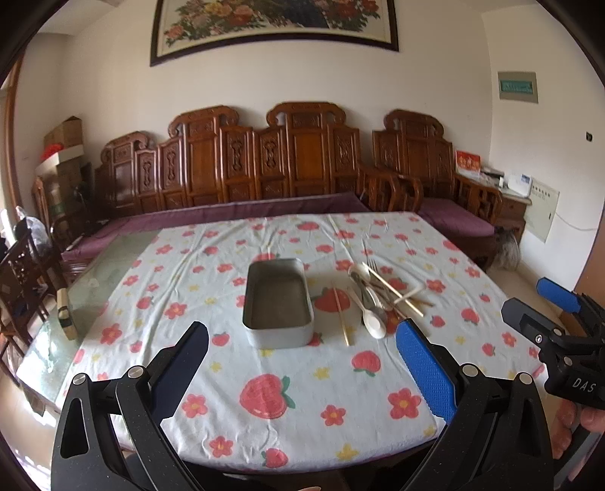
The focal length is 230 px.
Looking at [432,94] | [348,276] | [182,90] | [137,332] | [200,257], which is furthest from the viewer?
[432,94]

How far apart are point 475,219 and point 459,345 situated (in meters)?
1.17

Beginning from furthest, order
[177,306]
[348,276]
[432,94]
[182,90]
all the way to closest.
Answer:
[432,94], [182,90], [348,276], [177,306]

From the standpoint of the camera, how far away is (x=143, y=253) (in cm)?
67.5

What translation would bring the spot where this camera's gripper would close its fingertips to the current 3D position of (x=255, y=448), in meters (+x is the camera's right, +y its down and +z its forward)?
(-0.062, 0.221, 0.096)

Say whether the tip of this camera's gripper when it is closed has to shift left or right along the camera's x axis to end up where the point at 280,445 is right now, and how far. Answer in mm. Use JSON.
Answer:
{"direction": "left", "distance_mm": 28}

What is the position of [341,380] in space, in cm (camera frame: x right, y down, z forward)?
(6.1, 19.3, 32.3)

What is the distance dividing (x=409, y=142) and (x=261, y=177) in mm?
1074

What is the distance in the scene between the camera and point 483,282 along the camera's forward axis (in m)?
0.50

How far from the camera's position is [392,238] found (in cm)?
72.3

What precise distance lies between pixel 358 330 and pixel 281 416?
0.698 ft

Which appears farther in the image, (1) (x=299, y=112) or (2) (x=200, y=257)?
(1) (x=299, y=112)

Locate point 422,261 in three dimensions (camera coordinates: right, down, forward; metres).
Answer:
(0.345, 0.013, 0.602)

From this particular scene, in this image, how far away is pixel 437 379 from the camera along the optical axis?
2.65 inches

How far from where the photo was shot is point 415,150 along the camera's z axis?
55.40 inches

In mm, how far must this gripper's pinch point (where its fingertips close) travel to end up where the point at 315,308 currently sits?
346

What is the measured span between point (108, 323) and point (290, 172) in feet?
4.26

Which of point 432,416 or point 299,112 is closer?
point 432,416

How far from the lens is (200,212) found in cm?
129.8

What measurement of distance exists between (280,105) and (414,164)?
1.02m

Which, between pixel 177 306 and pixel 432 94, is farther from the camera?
pixel 432 94

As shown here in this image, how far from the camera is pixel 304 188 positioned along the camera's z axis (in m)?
1.46

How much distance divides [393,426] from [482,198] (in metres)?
1.55

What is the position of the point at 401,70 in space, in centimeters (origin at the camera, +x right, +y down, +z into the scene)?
(71.8, -135.2, 116.5)

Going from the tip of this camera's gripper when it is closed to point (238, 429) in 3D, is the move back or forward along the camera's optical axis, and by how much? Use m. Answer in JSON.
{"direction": "forward", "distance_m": 0.121}

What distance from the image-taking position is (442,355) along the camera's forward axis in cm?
7.5

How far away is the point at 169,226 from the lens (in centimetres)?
115.5
